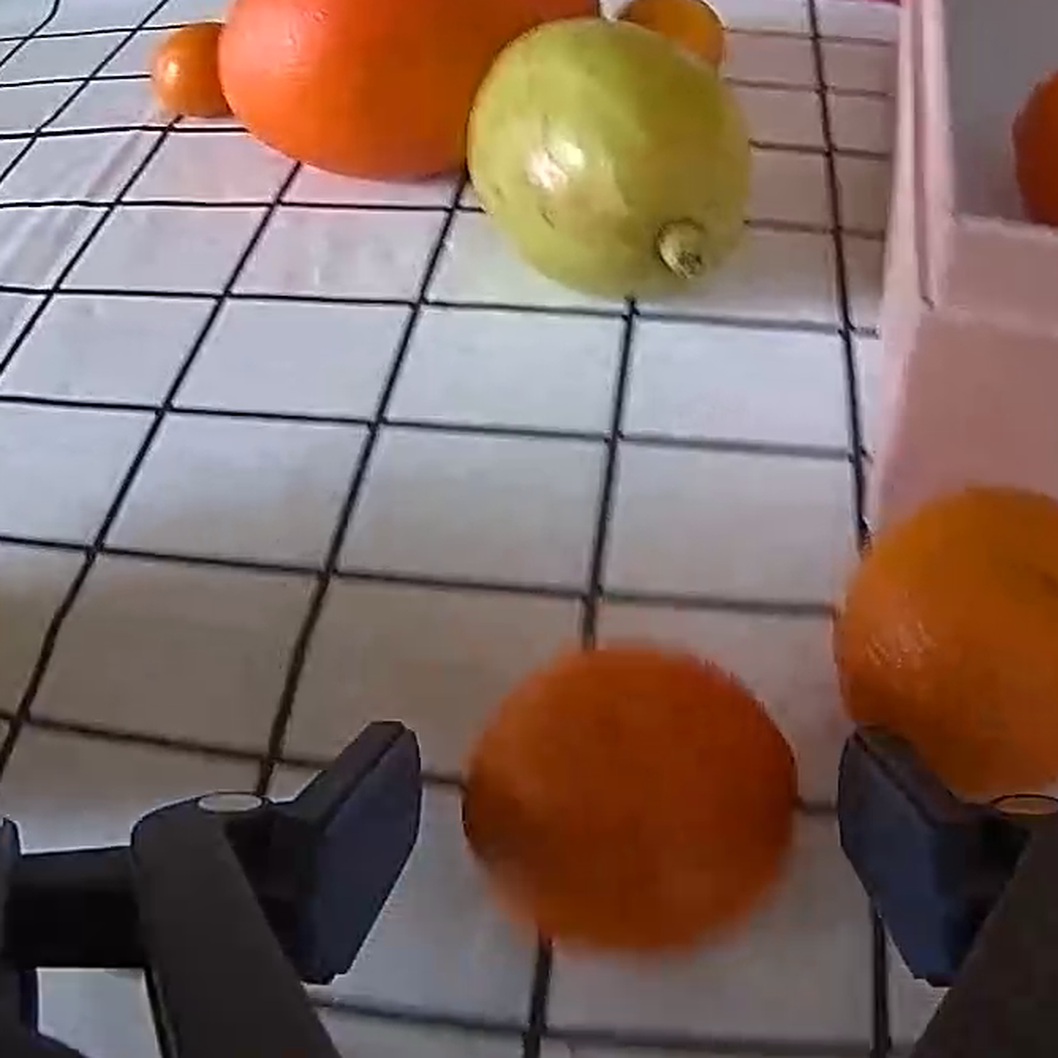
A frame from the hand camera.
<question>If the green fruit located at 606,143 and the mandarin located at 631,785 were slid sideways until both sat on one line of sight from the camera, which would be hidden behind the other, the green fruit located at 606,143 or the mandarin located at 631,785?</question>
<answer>the green fruit</answer>
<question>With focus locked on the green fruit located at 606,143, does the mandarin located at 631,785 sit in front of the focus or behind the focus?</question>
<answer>in front of the focus</answer>
